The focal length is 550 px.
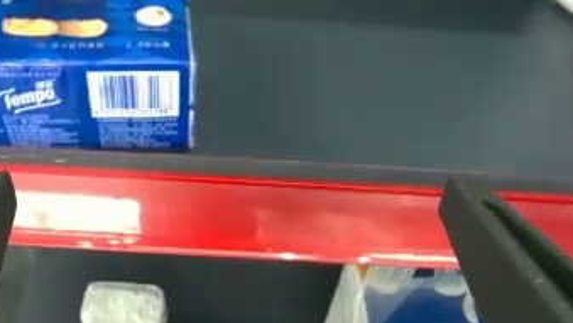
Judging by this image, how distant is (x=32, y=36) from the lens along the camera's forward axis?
22.7cm

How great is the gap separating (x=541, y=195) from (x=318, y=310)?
1.495 feet

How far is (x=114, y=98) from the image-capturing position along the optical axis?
0.233 m

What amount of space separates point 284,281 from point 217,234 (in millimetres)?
475

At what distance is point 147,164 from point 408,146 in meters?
0.130

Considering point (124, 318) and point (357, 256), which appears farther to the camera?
point (124, 318)

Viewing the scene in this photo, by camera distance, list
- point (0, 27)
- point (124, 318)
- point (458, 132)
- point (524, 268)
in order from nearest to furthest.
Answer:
point (524, 268) < point (0, 27) < point (458, 132) < point (124, 318)

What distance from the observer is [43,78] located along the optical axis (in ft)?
0.731

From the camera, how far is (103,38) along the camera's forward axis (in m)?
0.231

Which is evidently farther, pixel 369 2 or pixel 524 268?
pixel 369 2

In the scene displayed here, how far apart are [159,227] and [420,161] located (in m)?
0.131

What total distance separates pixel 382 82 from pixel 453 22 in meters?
0.096

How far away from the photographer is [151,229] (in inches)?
10.42

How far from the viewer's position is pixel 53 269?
68.5 centimetres

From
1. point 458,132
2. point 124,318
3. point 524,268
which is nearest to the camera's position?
point 524,268

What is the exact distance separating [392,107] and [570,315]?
9.11 inches

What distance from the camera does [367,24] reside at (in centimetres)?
38.0

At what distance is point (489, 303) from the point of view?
11.0cm

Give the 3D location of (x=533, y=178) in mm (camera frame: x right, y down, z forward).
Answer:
(117, 9, 292)

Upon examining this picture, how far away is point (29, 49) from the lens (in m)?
0.221

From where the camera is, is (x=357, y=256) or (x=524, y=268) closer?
(x=524, y=268)

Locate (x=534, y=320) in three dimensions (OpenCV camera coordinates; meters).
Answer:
(0.040, 0.026, 0.095)

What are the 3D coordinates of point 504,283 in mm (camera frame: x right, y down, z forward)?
(38, 22, 105)
